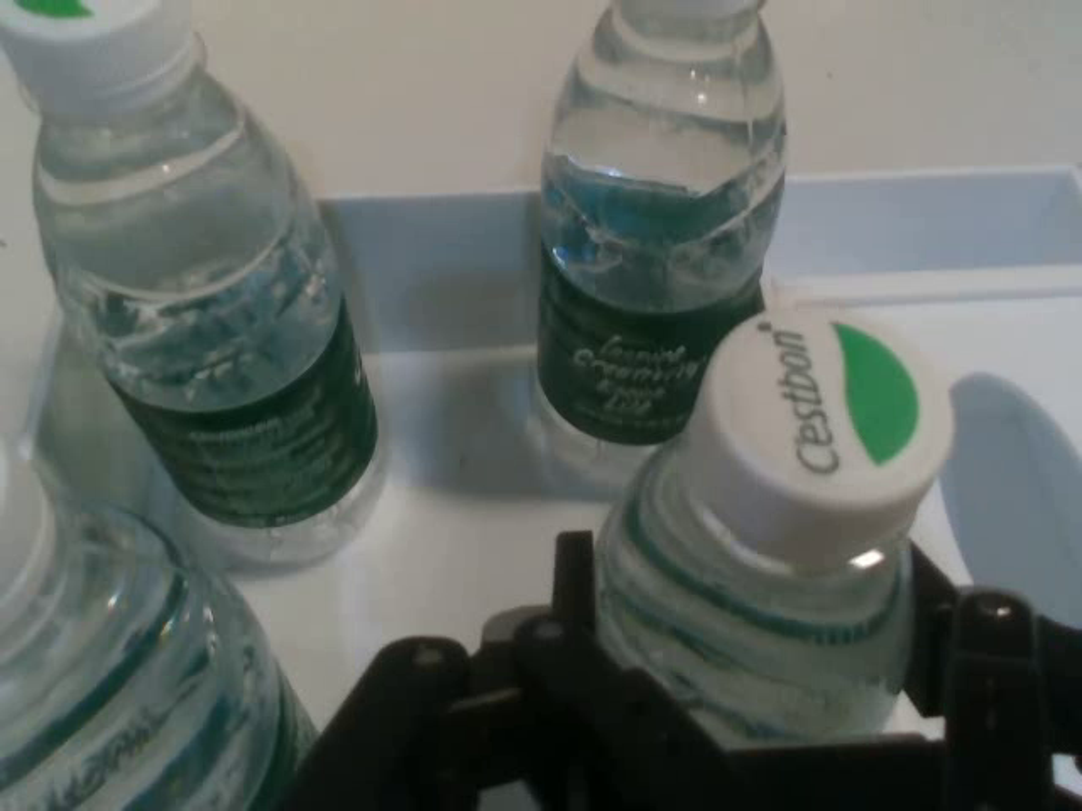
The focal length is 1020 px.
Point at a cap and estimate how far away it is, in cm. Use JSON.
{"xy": [820, 429], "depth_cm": 13.6}
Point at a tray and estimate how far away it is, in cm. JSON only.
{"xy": [964, 257], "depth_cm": 33.4}
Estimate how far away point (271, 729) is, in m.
0.19
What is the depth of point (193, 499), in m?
0.28
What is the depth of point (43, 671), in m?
0.14
